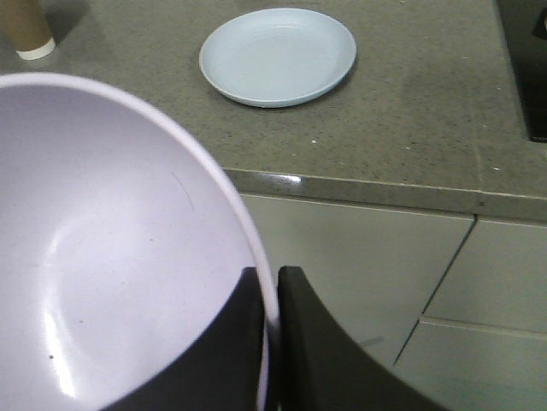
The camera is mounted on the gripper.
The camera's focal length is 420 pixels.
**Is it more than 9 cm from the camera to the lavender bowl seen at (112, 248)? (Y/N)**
Y

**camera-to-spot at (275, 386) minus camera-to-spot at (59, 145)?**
Around -3.6 cm, I think.

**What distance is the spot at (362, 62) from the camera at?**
Roughly 61.5 cm.

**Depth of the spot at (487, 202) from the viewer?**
Roughly 47.5 cm from the viewpoint.

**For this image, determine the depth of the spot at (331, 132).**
53.4 cm, roughly.

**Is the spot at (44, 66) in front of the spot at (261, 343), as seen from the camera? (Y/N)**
N

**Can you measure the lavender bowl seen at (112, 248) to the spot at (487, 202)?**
43.7 cm

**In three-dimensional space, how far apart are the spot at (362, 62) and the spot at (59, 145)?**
54.5 cm

